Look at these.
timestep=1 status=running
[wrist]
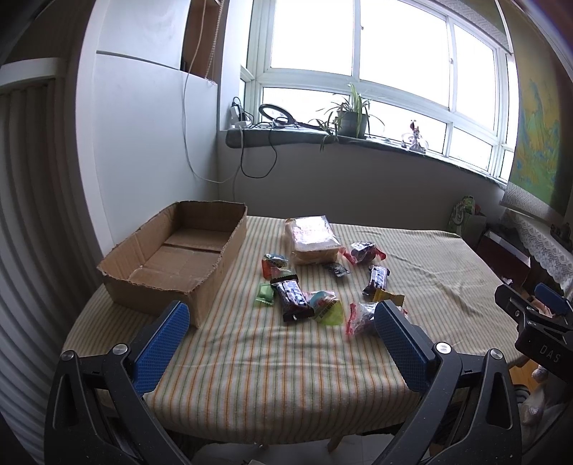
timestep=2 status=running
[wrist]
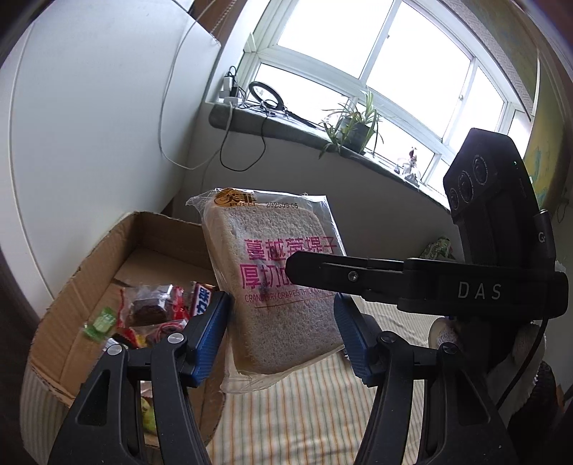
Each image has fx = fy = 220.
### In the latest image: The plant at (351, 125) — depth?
24.8 in.

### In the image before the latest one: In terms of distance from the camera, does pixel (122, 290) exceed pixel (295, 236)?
No.

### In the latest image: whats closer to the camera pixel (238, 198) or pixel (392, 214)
Pixel (238, 198).

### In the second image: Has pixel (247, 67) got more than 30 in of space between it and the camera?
Yes.

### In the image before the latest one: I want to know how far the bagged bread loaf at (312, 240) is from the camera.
14.9 in.

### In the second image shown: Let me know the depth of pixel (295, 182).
28.6 in.

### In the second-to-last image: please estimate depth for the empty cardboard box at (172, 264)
13.4 in.

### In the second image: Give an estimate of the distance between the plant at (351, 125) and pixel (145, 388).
30.9 in.

